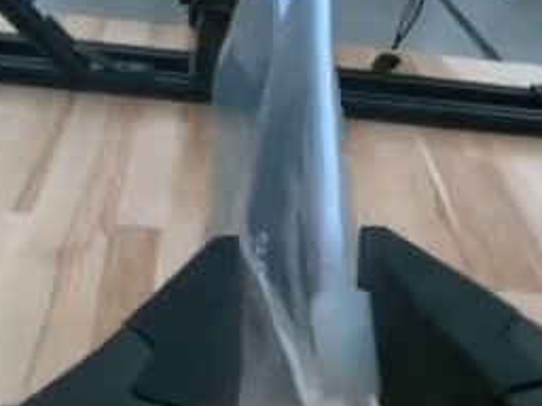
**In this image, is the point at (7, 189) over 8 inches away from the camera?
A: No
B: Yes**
B: Yes

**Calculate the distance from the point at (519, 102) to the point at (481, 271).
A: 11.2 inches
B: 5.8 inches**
A: 11.2 inches

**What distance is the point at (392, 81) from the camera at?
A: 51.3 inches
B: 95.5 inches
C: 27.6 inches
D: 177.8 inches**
C: 27.6 inches

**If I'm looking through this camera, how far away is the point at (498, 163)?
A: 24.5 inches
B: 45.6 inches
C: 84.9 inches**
A: 24.5 inches

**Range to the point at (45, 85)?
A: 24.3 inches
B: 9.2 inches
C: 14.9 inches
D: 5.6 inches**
A: 24.3 inches

